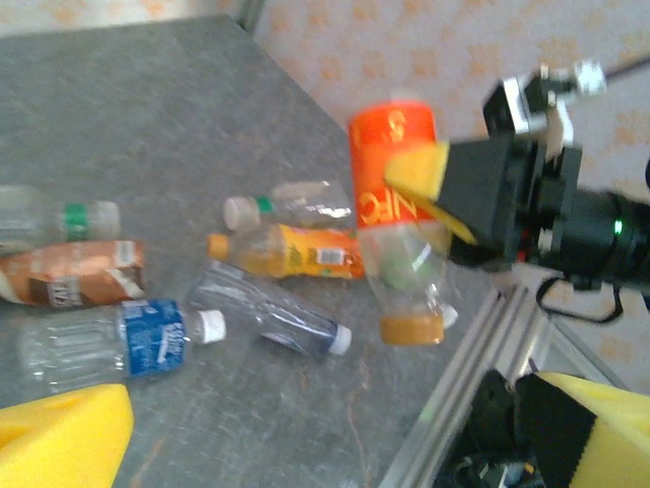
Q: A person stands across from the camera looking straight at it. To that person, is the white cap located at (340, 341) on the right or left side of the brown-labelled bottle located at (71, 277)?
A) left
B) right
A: A
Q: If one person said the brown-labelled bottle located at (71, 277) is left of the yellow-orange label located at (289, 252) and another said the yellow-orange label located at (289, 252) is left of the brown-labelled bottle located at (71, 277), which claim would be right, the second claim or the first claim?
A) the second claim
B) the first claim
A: B
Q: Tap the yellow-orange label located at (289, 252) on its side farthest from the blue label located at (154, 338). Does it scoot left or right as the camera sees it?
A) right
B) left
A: B
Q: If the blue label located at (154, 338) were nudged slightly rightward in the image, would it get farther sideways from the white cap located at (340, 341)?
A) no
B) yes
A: A
